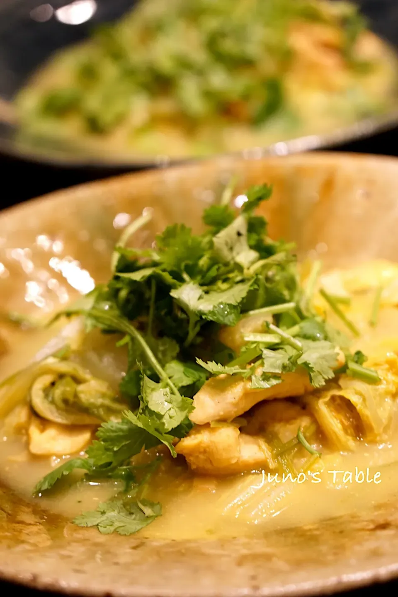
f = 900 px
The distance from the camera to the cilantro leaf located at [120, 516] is 26.0 cm.
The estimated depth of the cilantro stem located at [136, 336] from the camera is 28.2 cm.
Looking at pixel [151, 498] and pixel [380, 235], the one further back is pixel [380, 235].
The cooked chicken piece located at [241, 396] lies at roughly 26.6 cm from the camera.
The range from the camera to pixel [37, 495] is 27.9 cm.
